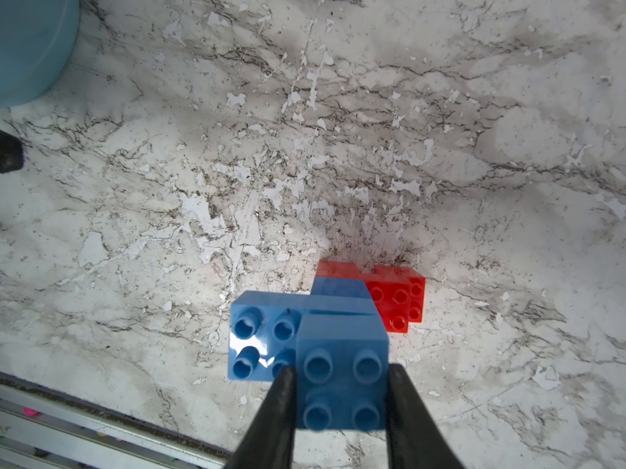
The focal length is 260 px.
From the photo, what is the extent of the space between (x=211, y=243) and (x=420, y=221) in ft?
0.586

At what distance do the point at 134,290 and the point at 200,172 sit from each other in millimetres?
110

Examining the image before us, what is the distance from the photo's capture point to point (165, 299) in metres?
0.237

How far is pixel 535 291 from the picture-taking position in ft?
0.708

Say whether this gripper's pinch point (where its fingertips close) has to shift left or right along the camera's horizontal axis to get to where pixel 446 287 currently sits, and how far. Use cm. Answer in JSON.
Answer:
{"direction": "right", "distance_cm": 10.8}

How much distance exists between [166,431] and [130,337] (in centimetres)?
8.7

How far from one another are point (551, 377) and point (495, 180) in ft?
0.571

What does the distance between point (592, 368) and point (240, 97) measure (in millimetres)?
380

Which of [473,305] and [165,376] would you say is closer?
[473,305]

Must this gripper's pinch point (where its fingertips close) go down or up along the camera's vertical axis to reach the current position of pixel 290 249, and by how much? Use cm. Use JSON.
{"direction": "up", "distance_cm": 3.8}

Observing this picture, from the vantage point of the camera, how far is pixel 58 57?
0.217 m

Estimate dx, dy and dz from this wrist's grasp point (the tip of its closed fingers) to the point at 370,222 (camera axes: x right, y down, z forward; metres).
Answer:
(0.041, -0.060, 0.126)

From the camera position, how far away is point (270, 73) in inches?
8.59

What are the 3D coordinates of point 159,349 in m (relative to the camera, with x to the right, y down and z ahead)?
(-0.131, 0.093, 0.240)

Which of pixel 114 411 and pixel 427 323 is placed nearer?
pixel 427 323

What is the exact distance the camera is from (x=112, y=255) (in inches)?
9.33

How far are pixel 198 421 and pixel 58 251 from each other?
0.179m

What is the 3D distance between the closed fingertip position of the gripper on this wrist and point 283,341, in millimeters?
25

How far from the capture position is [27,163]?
0.236 m

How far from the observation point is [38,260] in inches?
9.50

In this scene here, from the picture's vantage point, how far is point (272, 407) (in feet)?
0.249

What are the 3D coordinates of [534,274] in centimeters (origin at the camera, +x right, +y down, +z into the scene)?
(19.4, 3.2, 21.5)

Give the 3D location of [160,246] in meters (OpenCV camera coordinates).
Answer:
(-0.127, 0.009, 0.234)

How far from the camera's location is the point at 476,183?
213 mm

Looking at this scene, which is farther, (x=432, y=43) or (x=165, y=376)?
(x=165, y=376)
